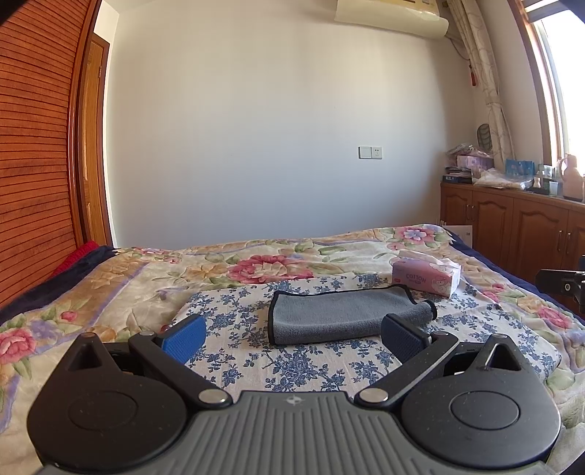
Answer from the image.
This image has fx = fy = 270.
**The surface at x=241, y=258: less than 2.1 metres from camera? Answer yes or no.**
yes

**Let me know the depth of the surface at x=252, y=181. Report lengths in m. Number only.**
1.78

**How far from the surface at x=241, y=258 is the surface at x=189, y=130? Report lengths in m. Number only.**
1.21

